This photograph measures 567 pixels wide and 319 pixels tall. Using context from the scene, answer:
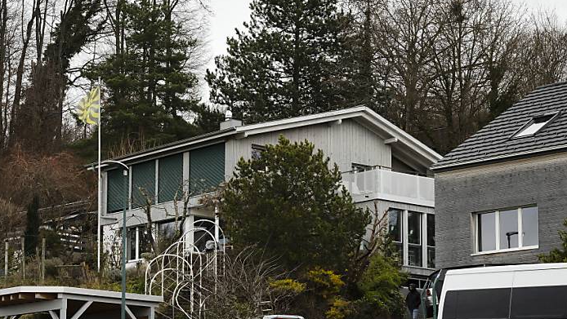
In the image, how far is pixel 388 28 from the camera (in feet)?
186

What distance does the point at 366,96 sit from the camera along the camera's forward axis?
57.6 meters

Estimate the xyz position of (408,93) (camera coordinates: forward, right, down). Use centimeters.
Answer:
(5573, 604, -321)

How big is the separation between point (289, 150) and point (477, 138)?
5.74 metres

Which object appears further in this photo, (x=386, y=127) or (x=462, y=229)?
(x=386, y=127)

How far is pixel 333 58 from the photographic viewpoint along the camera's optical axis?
60.4 metres

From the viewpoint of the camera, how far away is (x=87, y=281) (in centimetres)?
4146

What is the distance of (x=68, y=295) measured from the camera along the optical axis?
31944 millimetres

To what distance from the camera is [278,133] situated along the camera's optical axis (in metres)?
45.6

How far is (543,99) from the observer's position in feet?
119

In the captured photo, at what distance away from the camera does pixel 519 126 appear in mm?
34718

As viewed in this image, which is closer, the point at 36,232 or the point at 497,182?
the point at 497,182

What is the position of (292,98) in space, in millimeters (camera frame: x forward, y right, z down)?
(59418, 443, -3166)

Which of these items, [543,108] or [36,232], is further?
[36,232]

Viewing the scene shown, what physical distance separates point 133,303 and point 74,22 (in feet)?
121

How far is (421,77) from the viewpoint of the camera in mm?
55760

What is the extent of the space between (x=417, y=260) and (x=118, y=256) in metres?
11.8

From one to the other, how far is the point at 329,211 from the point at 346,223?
1.98ft

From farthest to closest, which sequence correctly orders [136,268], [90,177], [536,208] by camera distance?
[90,177], [136,268], [536,208]

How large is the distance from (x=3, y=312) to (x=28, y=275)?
10.8 metres

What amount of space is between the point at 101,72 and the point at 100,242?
14937mm

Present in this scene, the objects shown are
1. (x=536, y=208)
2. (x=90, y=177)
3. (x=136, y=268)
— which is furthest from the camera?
(x=90, y=177)

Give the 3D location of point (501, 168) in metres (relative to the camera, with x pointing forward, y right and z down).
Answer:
(32.94, 6.23, 0.26)
